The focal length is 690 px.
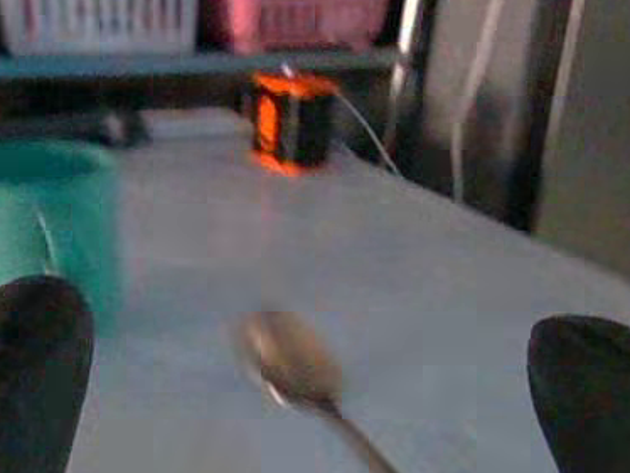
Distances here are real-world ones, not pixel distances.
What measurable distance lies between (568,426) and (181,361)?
10.90 inches

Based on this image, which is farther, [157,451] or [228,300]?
[228,300]

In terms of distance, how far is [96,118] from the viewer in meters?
0.680

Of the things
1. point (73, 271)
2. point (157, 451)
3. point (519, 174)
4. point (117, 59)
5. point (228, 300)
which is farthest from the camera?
point (519, 174)

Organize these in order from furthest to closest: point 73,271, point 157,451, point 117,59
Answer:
point 117,59
point 73,271
point 157,451

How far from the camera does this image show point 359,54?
90.3cm

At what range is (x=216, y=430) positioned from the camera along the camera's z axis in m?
0.295

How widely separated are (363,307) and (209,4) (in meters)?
0.551

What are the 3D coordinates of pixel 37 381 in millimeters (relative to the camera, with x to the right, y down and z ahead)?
(-32, 16, 74)

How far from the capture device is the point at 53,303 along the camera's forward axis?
8.7 cm

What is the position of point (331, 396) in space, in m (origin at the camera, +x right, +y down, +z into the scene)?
(0.007, 0.077, 0.326)

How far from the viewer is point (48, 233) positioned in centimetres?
29.9

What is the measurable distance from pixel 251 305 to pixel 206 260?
0.240 ft

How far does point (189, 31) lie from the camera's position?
2.584 ft

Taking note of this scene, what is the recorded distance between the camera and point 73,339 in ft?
0.288

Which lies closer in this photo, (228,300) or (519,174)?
(228,300)

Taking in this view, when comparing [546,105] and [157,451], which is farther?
[546,105]

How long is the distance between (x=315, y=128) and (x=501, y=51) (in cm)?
31.8

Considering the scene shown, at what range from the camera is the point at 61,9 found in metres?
0.705

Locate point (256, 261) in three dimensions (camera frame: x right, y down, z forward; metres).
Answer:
(-0.041, 0.017, 0.470)

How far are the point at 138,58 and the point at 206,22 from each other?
0.128 m

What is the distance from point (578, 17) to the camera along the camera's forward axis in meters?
0.789

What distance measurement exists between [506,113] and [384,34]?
199mm
